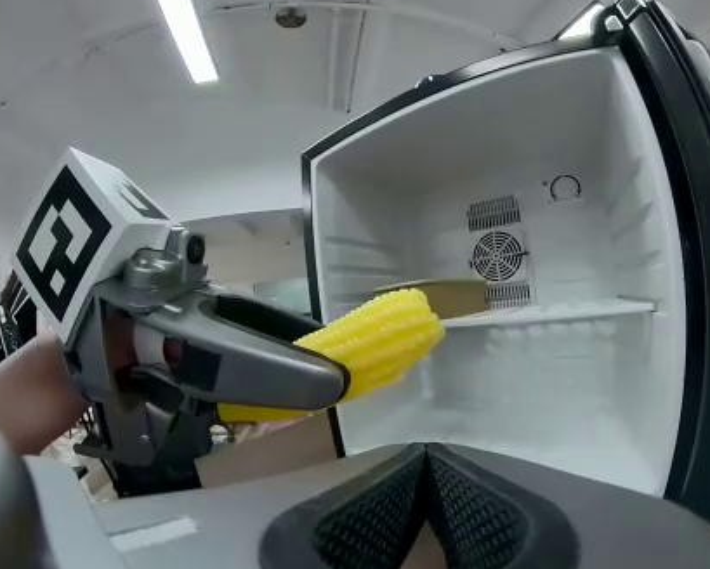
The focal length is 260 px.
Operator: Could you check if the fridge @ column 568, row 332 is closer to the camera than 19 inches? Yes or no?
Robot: Yes
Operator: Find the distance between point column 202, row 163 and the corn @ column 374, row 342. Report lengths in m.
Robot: I get 3.903 metres.
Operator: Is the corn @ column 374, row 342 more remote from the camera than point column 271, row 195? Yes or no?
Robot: No
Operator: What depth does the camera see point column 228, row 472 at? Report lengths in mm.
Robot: It's about 418 millimetres away.
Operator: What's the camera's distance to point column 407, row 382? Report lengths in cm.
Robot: I'd estimate 46.8 centimetres.
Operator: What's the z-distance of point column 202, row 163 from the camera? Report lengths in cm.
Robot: Looks like 313.9 centimetres.
